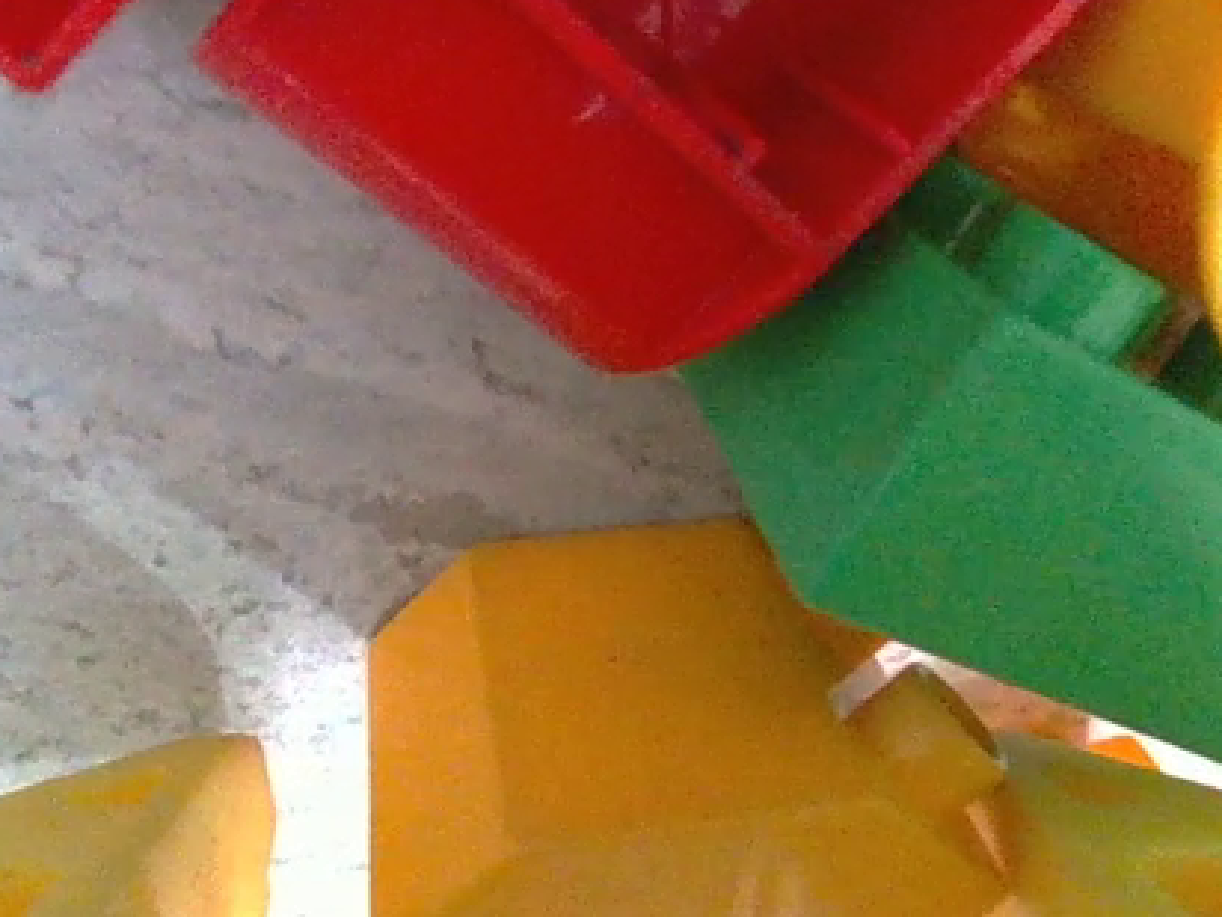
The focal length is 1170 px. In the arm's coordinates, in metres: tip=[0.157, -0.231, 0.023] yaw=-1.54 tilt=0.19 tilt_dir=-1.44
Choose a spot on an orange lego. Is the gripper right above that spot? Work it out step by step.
Orange lego: at (597, 909)
Spot straight below the gripper: (597, 798)
Gap right in the picture ~ -0.004 m
Gap up in the picture ~ 0.009 m, after correcting for the viewing angle (in raw pixels, the point is below the landing spot)
Picture right, in the arm's axes = (cos(yaw), sin(yaw)) = (cos(-1.54), sin(-1.54)) = (0.031, -1.000)
Picture up, in the arm's axes = (-sin(yaw), cos(yaw)) = (1.000, 0.031)
Move = gap right * picture right + gap up * picture up = -0.004 * (0.031, -1.000) + 0.009 * (1.000, 0.031) = (0.009, 0.004) m
New position = tip + move = (0.157, -0.231) + (0.009, 0.004) = (0.166, -0.227) m
Length of the move = sqrt(0.009**2 + 0.004**2) = 0.010 m
Lined up (within 0.02 m)? 0.010 < 0.02, so yes
